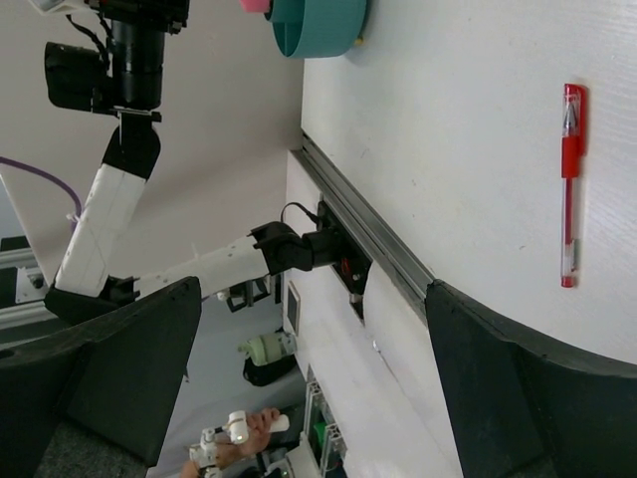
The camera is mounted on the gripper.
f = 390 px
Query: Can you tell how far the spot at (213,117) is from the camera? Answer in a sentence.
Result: The depth is 0.770 m.
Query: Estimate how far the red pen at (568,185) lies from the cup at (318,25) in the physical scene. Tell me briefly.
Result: About 0.336 m.
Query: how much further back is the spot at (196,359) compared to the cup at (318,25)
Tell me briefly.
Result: 2.150 m, approximately.
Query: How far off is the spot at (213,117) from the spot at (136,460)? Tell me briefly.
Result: Best guess: 0.752 m.
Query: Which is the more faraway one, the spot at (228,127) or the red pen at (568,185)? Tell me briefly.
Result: The spot at (228,127).
